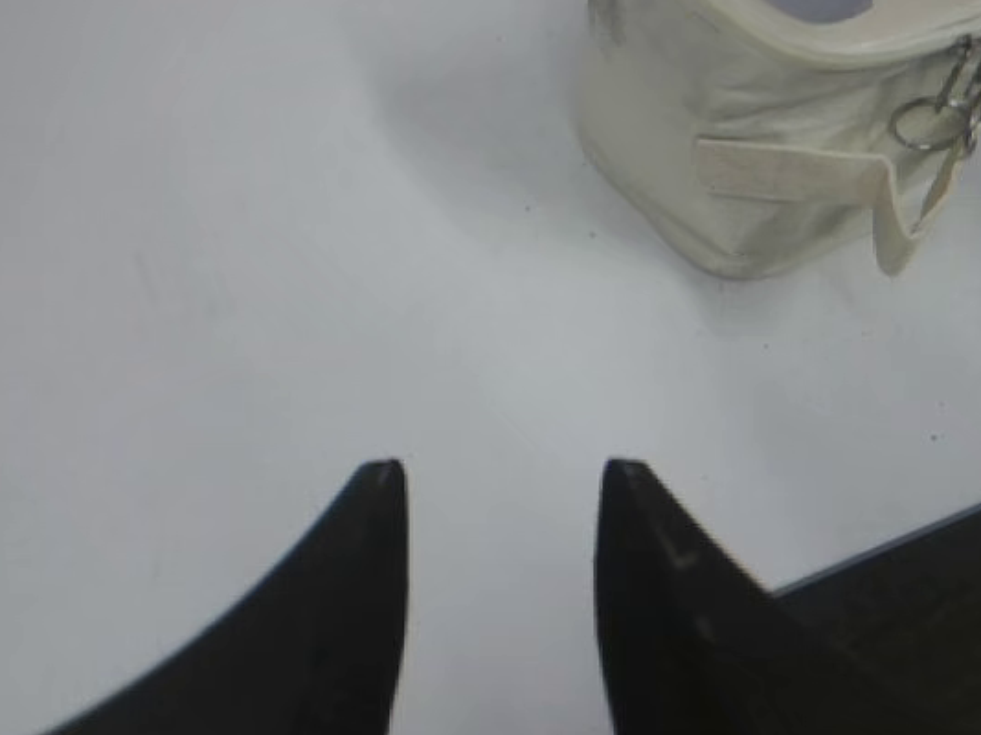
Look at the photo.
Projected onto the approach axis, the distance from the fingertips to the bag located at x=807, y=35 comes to 9.0 in.
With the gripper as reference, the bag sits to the right.
